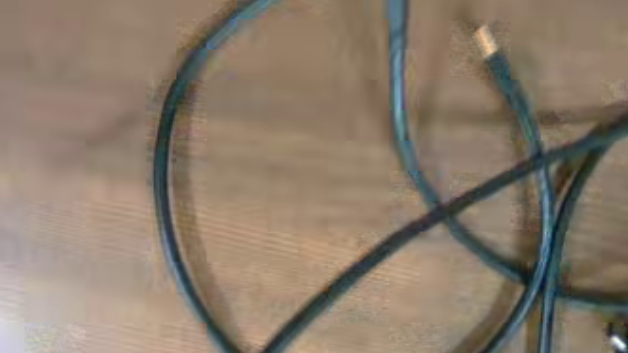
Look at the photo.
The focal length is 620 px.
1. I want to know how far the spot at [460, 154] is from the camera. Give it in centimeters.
26.8
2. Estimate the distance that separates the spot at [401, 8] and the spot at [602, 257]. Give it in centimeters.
14.4
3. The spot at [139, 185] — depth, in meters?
0.275
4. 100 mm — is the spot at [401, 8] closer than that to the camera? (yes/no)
no
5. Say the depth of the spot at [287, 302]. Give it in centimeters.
27.3
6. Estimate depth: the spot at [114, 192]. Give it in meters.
0.275
